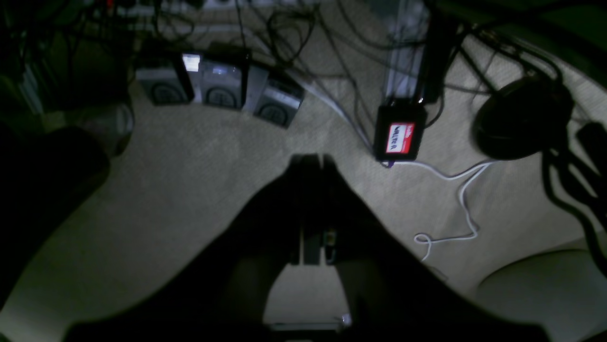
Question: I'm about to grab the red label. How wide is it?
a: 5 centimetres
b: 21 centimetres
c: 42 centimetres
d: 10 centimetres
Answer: a

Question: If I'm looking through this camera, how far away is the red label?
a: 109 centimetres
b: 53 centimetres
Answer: b

